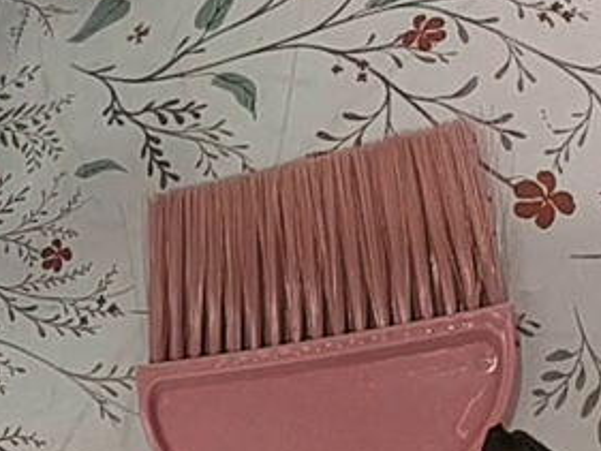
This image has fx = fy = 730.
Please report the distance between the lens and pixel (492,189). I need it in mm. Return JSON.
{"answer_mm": 226}
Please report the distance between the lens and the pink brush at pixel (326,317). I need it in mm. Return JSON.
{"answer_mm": 223}
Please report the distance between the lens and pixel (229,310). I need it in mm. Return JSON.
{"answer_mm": 233}
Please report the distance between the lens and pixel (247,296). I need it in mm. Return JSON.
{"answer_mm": 233}
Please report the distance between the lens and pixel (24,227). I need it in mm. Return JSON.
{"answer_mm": 284}
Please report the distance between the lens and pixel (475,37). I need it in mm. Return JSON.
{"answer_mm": 245}
